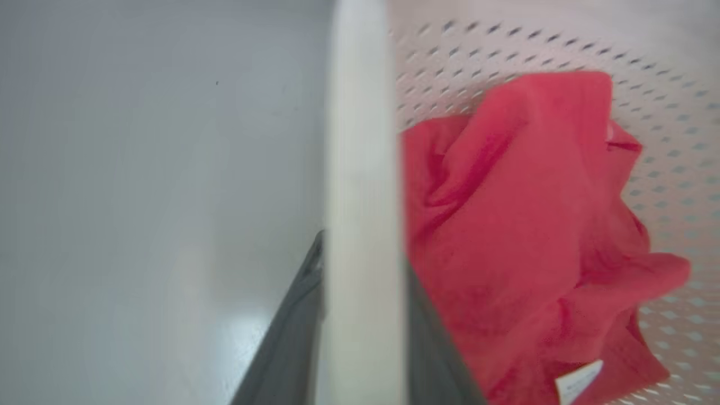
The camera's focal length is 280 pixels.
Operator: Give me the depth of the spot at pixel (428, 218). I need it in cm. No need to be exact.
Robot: 14 cm
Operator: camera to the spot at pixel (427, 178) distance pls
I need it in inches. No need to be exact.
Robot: 6 in
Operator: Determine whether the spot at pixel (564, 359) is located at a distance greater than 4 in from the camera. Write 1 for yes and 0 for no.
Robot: 1
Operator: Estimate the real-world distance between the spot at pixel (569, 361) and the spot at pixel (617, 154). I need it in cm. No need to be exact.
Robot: 13 cm
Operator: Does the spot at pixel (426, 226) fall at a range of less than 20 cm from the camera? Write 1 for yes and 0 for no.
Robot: 1
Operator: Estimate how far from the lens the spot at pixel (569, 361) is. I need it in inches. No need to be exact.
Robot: 5 in
